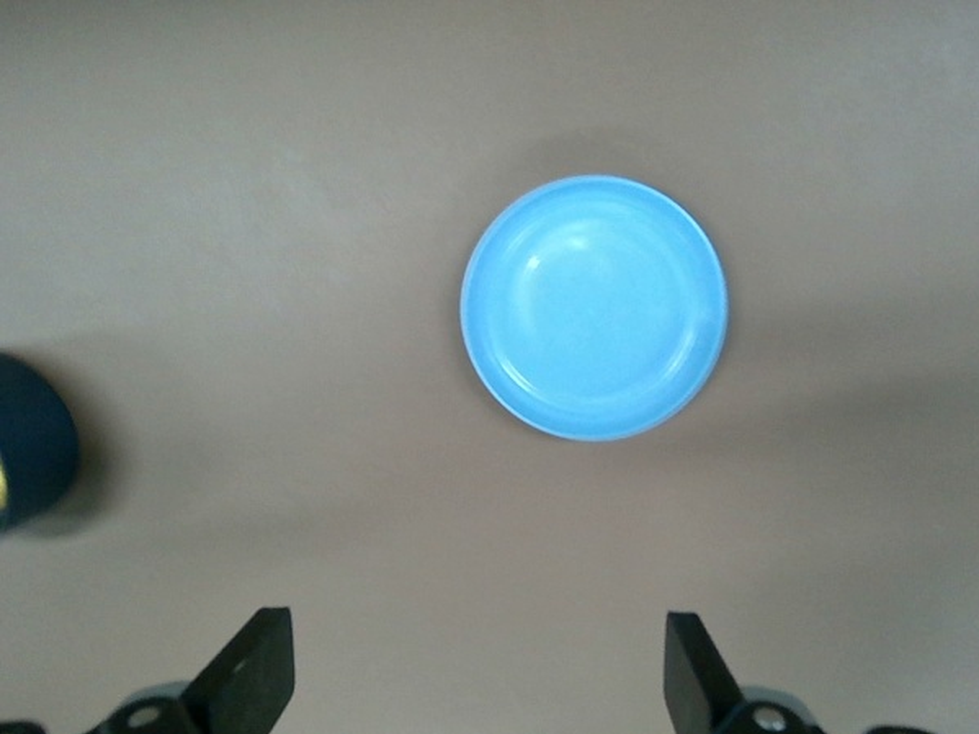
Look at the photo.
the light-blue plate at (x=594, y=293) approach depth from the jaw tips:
33.4 cm
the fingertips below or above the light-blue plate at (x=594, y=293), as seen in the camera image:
Below
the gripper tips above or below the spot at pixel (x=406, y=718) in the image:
Above
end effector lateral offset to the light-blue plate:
Right: 6.5 cm
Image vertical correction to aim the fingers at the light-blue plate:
Up
